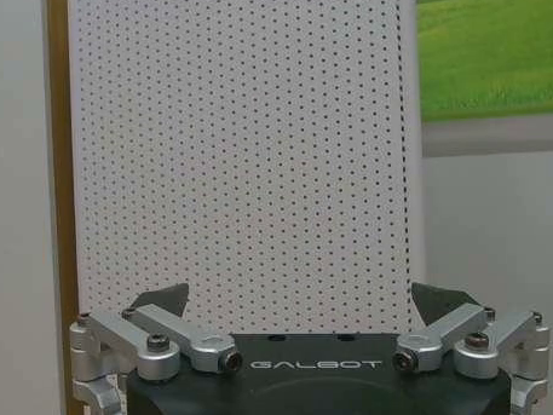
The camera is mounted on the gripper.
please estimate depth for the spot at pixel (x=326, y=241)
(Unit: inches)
26.3 inches
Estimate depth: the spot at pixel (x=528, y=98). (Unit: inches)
41.5 inches
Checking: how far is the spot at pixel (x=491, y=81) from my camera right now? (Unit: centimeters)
106.9 centimeters
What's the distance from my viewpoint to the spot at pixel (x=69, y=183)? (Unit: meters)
0.827 meters
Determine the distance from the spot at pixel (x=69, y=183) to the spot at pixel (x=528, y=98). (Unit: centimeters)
97.7 centimeters
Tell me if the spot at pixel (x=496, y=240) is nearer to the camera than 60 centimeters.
No
